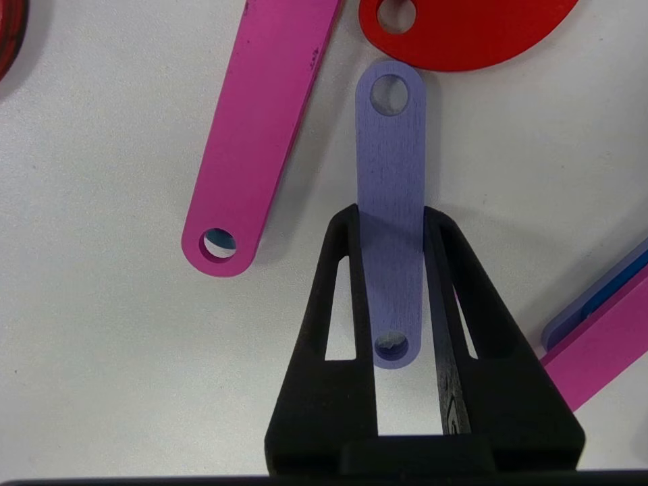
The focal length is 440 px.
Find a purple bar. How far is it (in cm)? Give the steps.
Location: (391, 169)
Endpoints: (390, 60), (390, 368)
Size in pixels = 368 - 60 = 308 px
Real size ≈ 8.5 cm
Distance from the camera = focal length · real size / size in pixels = 440 · 8.5 / 308 = 12.1 cm
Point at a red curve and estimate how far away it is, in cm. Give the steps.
Location: (466, 34)
Endpoints: (365, 36), (545, 36)
Size in pixels = 545 - 365 = 180 px
Real size ≈ 4.4 cm
Distance from the camera = focal length · real size / size in pixels = 440 · 4.4 / 180 = 10.8 cm
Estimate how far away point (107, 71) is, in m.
0.112
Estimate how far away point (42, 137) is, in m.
0.116
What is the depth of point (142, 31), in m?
0.109
